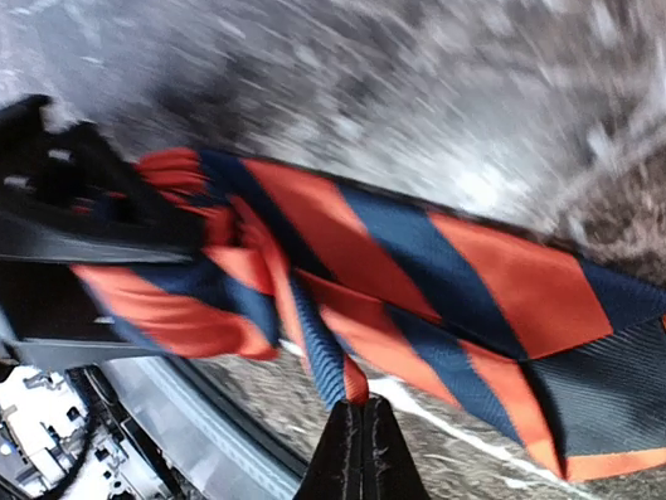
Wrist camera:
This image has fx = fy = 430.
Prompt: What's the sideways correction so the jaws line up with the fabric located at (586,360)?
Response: right by 5.2 centimeters

